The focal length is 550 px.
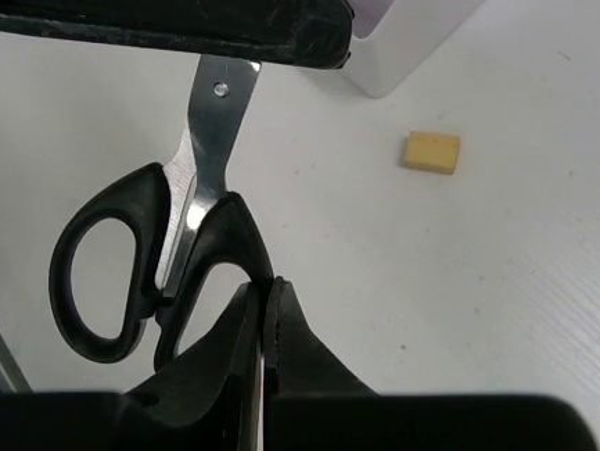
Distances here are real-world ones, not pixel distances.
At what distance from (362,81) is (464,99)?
0.069 meters

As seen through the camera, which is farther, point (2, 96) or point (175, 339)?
point (2, 96)

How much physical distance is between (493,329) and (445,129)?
133 millimetres

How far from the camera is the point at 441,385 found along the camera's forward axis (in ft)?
1.053

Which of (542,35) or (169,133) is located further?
(169,133)

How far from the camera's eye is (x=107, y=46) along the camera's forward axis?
1.511 ft

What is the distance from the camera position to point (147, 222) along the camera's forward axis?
142 millimetres

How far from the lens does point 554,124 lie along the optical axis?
13.69 inches

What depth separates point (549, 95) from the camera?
0.354m

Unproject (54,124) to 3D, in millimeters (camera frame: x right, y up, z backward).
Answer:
(-205, 84, -451)

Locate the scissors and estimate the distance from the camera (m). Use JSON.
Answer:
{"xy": [196, 201], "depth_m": 0.143}

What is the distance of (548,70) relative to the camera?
0.359 metres

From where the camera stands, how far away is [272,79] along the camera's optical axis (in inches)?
16.13

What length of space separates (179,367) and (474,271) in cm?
27.7

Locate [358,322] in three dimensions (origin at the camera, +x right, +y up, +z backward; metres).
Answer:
(0.036, -0.061, -0.343)

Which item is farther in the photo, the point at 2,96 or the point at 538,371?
the point at 2,96

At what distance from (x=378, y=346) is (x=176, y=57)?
276mm

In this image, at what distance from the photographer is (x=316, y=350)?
95 mm

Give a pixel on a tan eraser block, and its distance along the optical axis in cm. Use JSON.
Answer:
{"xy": [431, 150], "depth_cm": 35.2}
